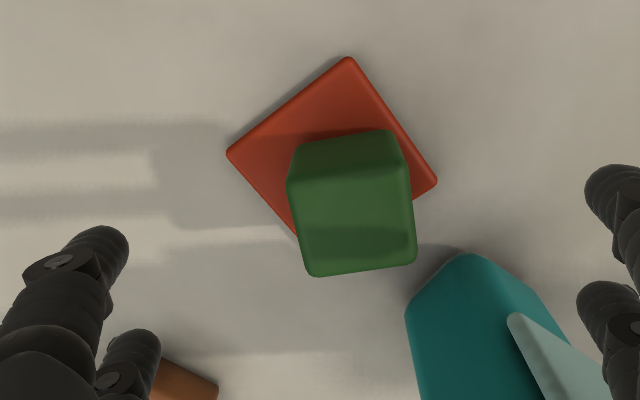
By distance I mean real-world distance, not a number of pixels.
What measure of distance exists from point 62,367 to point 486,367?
0.152 meters

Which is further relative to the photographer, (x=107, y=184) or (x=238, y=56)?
(x=107, y=184)

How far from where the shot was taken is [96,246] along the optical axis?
11.7 centimetres

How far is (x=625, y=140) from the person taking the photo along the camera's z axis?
21.7 cm

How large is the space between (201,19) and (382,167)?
0.362 feet

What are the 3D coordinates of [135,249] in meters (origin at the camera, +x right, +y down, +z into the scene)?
(-0.107, 0.029, 0.254)

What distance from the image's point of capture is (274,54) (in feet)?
0.674

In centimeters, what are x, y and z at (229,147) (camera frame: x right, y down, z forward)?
(-4.6, -2.6, 22.0)

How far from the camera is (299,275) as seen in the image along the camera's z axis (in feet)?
0.845

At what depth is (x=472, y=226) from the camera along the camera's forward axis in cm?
24.0

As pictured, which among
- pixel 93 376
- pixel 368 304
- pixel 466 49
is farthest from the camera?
pixel 368 304

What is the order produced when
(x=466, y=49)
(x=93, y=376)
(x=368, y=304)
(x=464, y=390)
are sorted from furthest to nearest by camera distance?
(x=368, y=304) → (x=466, y=49) → (x=464, y=390) → (x=93, y=376)

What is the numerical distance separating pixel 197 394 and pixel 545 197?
0.784 ft

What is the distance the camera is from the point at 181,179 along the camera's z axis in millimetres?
234

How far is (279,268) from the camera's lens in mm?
256

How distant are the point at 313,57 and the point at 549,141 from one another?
0.125 m

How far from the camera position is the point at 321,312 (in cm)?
26.8

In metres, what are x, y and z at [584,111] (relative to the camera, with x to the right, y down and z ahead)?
(0.128, -0.043, 0.212)

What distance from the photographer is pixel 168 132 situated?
22.3 centimetres

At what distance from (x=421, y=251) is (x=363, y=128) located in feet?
0.270

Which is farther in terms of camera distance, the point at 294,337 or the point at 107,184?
the point at 294,337

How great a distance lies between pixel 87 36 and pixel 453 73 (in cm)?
17.3
